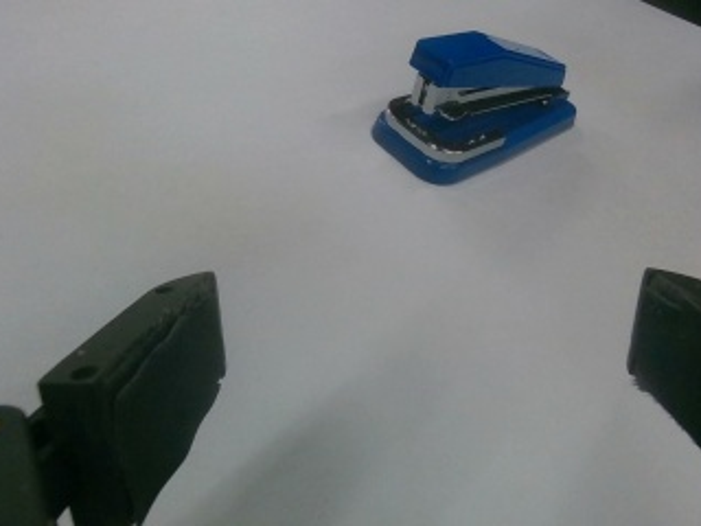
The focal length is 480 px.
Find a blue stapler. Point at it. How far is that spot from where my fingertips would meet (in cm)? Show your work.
Where the fingertips would meet: pixel (419, 294), depth ≈ 11.4 cm
Blue stapler: pixel (487, 104), depth ≈ 24.5 cm
Ahead = object depth - fingertip depth = 24.5 - 11.4 = 13.1 cm
Right of the fingertips ≈ 4.6 cm
Down from the fingertips ≈ -9.0 cm
Distance = sqrt(ahead^2 + right^2 + down^2) = sqrt(13.1^2 + 4.6^2 + (-9.0)^2) = 16.5 cm
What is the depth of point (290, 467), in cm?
13.3
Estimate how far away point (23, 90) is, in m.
0.227
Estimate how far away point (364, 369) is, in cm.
15.9
